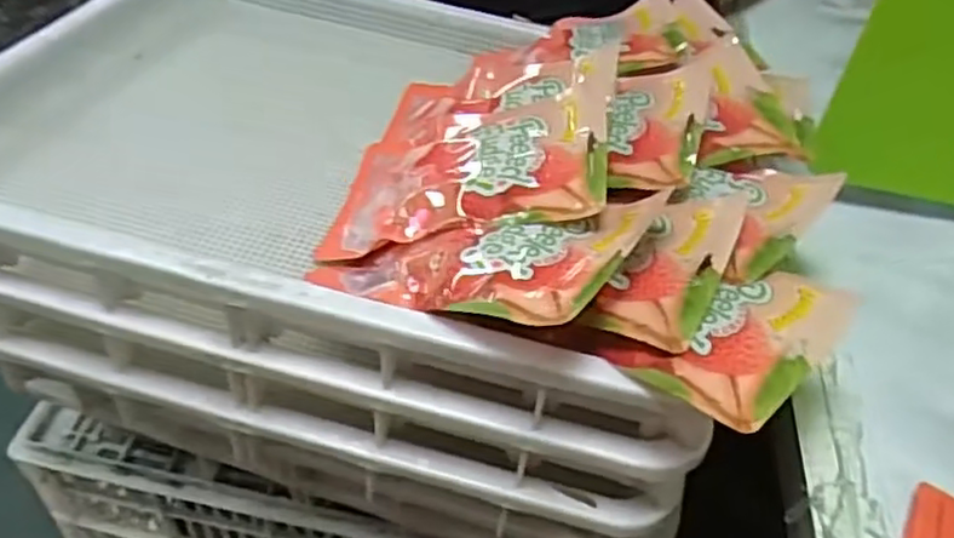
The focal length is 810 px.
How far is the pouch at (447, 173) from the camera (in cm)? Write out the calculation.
Endpoints: (313, 254), (604, 200)
Physical size ≈ 21.7 cm
Apparent size = sqrt((604 - 313)^2 + (254 - 200)^2) = 296 px
Depth = focal length * physical size / apparent size = 810 * 21.7 / 296 = 59.4 cm
